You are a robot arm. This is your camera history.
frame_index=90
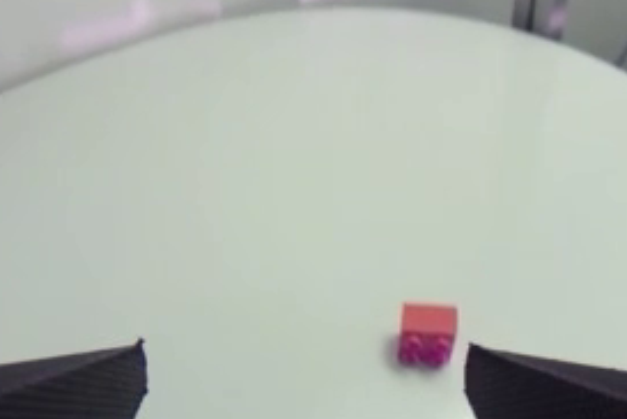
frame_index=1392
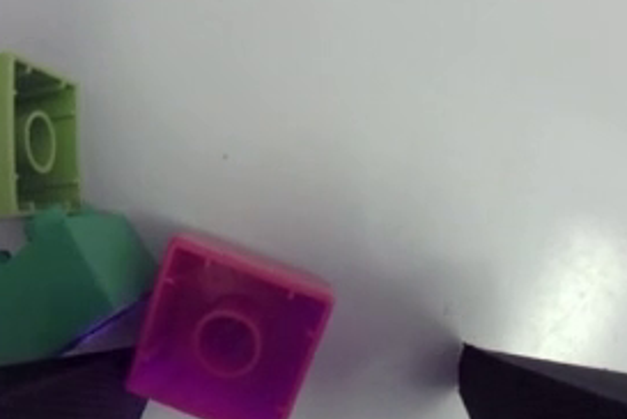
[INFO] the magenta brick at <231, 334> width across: 3.2 cm.
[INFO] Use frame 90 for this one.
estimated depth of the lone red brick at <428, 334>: 27.5 cm.
